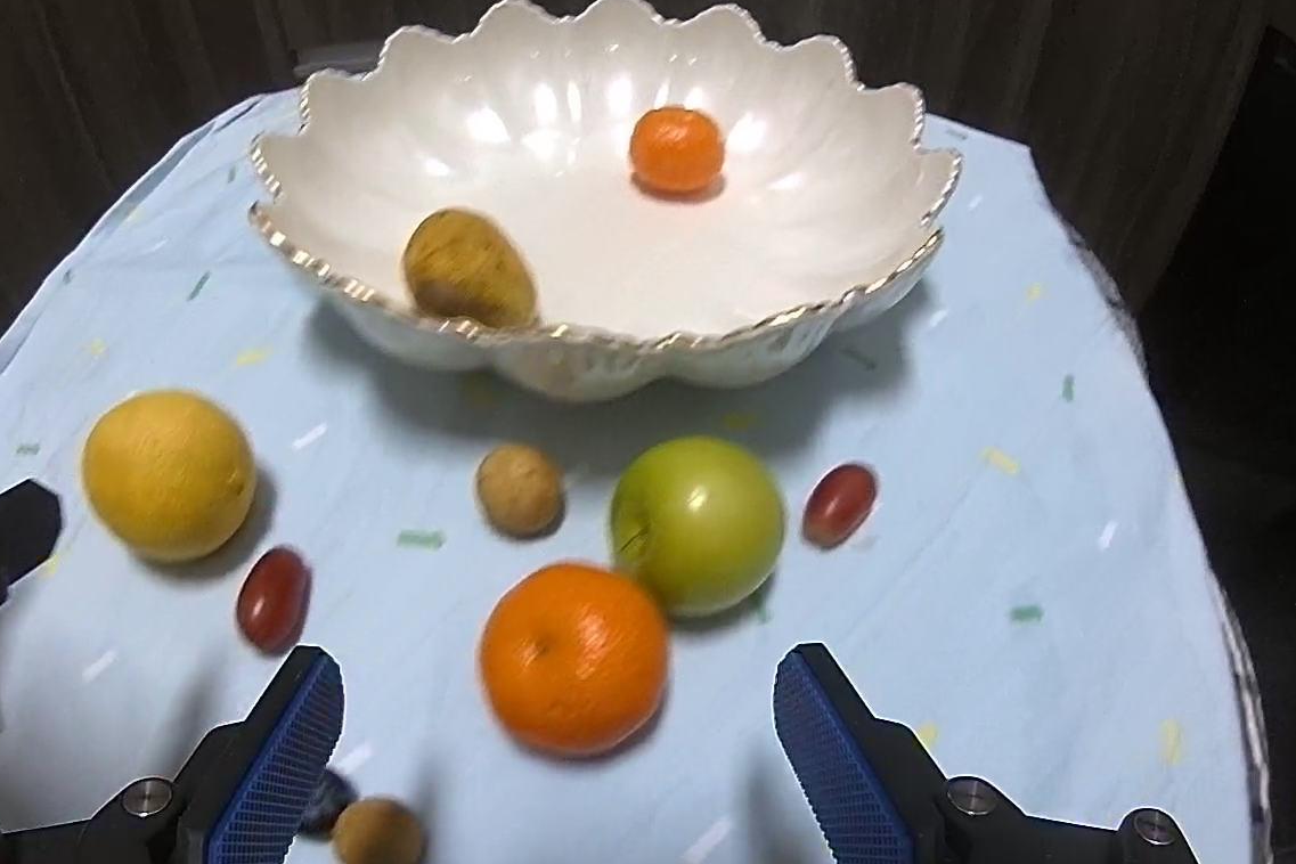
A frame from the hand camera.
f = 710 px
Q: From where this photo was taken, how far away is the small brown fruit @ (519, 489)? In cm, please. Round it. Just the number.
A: 20
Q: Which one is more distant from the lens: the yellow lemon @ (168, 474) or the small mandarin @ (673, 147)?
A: small mandarin
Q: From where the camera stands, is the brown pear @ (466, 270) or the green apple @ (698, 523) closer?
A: green apple
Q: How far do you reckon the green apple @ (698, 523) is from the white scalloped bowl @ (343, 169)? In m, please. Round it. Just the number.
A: 0.23
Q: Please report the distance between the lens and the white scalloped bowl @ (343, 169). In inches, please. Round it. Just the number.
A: 11
